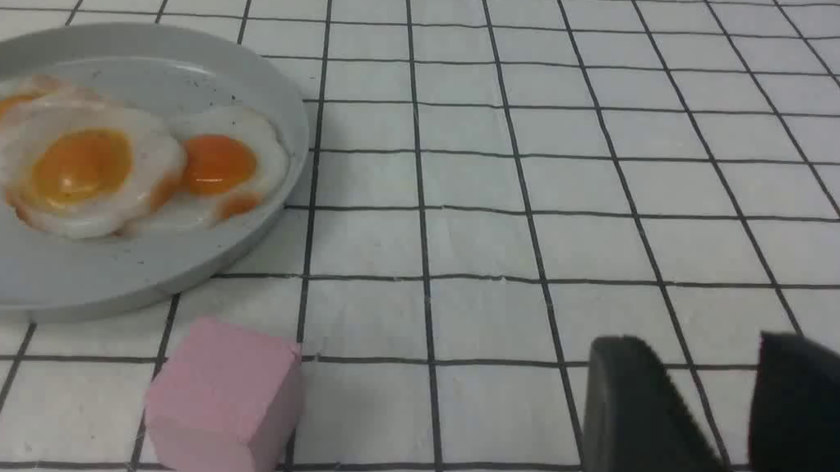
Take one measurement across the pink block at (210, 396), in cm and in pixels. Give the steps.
Real size ≈ 4.6 cm
Opposite edges: (156, 376), (293, 428)
Size in the image = sqrt((293 - 156)^2 + (428 - 376)^2) = 147 px
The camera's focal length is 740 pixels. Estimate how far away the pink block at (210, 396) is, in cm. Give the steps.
Depth = focal length * real size / size in the image = 740 * 4.6 / 147 = 23.2 cm
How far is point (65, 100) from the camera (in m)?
0.332
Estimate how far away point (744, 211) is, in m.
0.332
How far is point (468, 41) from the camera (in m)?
0.423
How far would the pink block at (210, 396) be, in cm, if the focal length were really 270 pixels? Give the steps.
Depth = focal length * real size / size in the image = 270 * 4.6 / 147 = 8.4 cm
